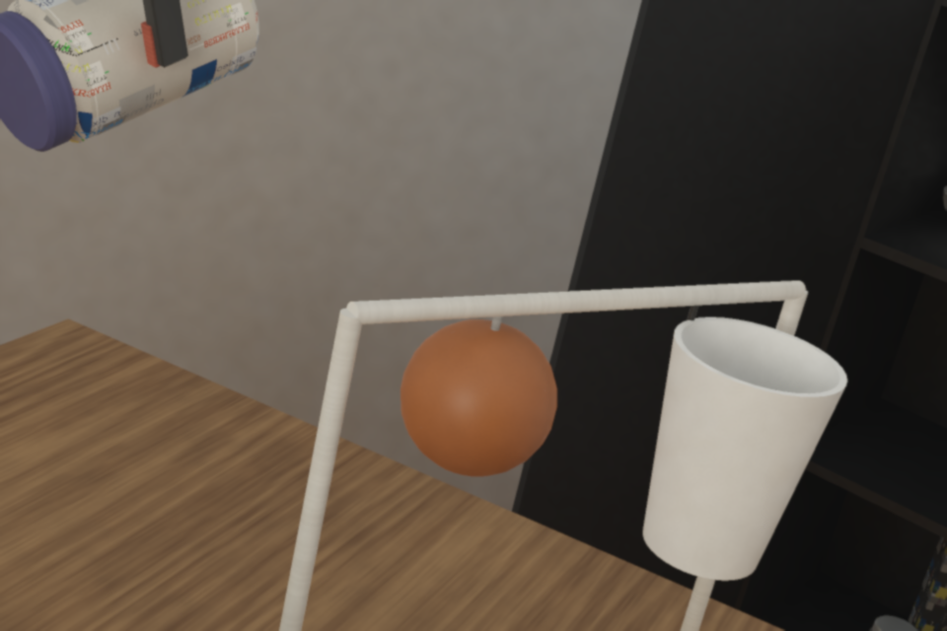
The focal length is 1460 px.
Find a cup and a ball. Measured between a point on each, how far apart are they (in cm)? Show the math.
Cup: pixel (733, 442), depth ≈ 62.0 cm
Ball: pixel (478, 397), depth ≈ 58.2 cm
Offset across the image ≈ 11.0 cm
Depth offset = 62.0 - 58.2 = 3.8 cm
Total distance = sqrt(offset across the image^2 + depth offset^2) = sqrt(11.0^2 + 3.8^2) = 11.6 cm
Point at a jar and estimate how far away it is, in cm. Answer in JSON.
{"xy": [106, 65], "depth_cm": 66.3}
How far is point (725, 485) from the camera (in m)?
0.63
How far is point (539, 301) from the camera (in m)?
0.60
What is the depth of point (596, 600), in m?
1.02
